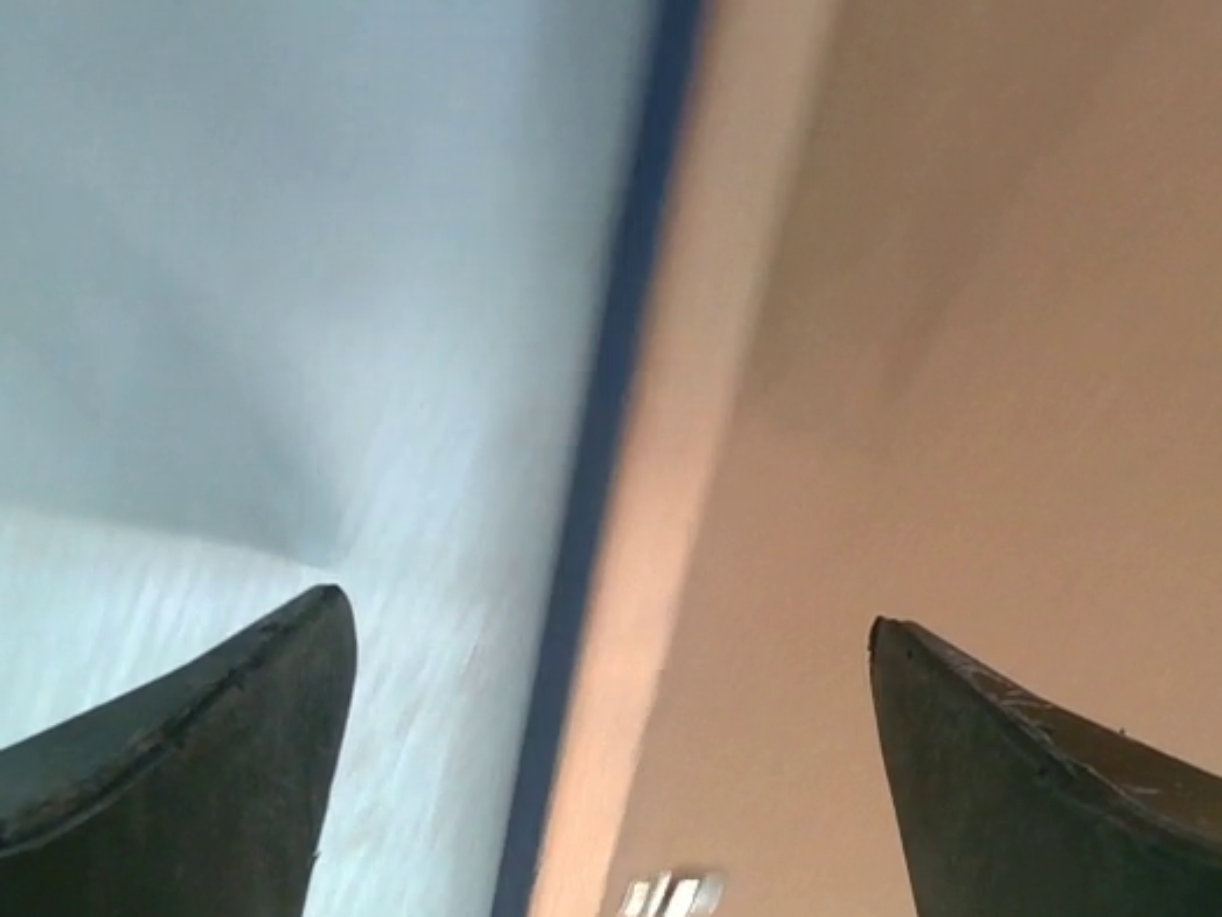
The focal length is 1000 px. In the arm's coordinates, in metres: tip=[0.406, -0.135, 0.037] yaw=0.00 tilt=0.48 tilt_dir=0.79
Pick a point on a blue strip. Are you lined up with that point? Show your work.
Blue strip: pixel (591, 437)
Spot straight below the gripper: (562, 563)
Offset right in the picture ~ 0.006 m
Offset up in the picture ~ 0.023 m
Picture right, in the arm's axes = (cos(yaw), sin(yaw)) = (cos(0.00), sin(0.00)) = (1.000, 0.000)
Picture up, in the arm's axes = (-sin(yaw), cos(yaw)) = (0.000, 1.000)
Move = offset right * picture right + offset up * picture up = 0.006 * (1.000, 0.000) + 0.023 * (0.000, 1.000) = (0.006, 0.023) m
New position = tip + move = (0.406, -0.135) + (0.006, 0.023) = (0.412, -0.112) m
Length of the move = sqrt(0.006**2 + 0.023**2) = 0.024 m
Lined up (within 0.02 m)? 0.024 >= 0.02, so no
